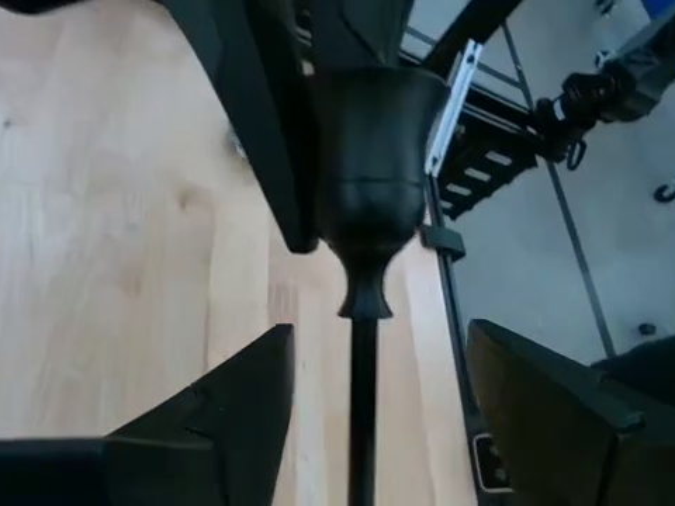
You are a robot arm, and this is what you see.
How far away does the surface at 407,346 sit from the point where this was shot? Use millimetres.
~401 mm
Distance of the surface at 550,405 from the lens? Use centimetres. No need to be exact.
~7 cm
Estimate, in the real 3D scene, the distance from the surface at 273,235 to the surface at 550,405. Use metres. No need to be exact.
~0.33 m
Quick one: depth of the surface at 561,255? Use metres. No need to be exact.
~2.30 m
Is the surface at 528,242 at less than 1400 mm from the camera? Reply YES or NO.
NO
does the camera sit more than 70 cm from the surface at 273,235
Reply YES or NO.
NO
